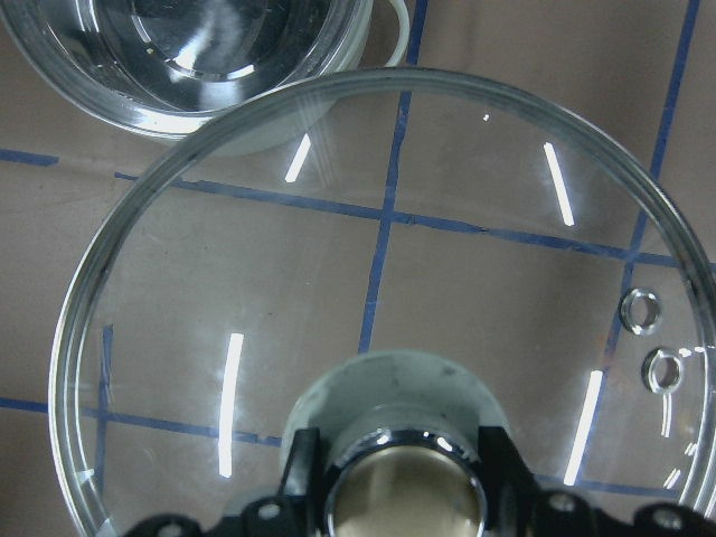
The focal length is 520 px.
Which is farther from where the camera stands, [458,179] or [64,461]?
[458,179]

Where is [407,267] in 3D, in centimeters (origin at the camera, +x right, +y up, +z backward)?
(4.0, -0.3, -48.7)

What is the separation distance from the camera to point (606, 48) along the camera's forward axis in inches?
17.97

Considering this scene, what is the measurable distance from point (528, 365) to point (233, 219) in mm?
312

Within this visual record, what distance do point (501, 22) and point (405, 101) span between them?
0.11 metres

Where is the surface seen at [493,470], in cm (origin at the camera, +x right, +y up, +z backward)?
(3.4, -5.4, -13.7)

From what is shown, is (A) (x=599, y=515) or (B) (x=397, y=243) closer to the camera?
(A) (x=599, y=515)

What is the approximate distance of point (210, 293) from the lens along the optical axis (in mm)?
465

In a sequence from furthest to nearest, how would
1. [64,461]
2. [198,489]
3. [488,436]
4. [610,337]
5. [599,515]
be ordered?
1. [610,337]
2. [198,489]
3. [64,461]
4. [488,436]
5. [599,515]

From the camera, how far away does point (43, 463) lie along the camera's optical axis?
0.52 m

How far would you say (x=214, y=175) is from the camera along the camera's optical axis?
45.2 cm

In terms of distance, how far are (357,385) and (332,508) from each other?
0.122 ft

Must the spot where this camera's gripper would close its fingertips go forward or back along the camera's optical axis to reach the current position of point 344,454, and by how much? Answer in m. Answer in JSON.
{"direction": "back", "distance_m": 0.025}

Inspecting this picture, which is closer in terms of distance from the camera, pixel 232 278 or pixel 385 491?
pixel 385 491

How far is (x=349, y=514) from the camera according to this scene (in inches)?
5.16

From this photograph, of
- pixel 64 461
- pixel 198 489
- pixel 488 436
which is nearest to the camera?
pixel 488 436

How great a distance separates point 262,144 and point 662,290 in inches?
15.27

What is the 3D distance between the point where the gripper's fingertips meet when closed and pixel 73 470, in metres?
0.12

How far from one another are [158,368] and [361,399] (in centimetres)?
36.4

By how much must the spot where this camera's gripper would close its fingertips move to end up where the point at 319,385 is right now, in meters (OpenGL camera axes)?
(-0.025, 0.022, -0.002)

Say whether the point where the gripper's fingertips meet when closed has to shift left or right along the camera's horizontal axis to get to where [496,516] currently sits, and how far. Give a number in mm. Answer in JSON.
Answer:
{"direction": "right", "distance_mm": 24}

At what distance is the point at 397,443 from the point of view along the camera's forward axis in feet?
0.43

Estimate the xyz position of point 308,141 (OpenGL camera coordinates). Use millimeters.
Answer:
(-50, 108, -451)

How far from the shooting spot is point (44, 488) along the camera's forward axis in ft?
1.70

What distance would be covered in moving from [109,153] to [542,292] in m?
0.42

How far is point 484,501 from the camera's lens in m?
0.13

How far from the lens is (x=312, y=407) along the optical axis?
0.518ft
